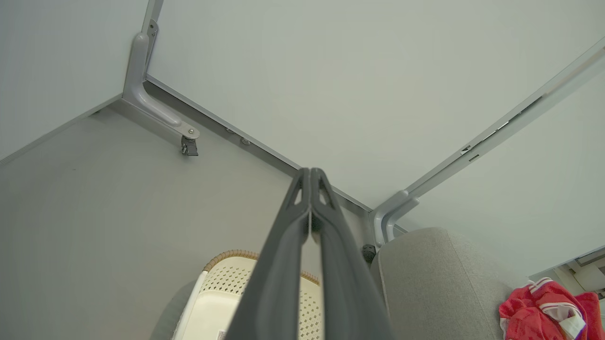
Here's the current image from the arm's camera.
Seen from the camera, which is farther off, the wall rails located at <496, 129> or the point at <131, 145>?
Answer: the wall rails located at <496, 129>
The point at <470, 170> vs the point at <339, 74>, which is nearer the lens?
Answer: the point at <339, 74>
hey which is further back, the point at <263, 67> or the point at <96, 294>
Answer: the point at <263, 67>
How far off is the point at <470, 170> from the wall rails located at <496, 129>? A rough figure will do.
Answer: 16 centimeters
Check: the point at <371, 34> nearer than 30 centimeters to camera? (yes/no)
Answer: no
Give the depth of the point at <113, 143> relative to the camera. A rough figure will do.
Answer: 57 centimeters
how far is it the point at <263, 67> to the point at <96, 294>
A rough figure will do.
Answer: 61 centimeters
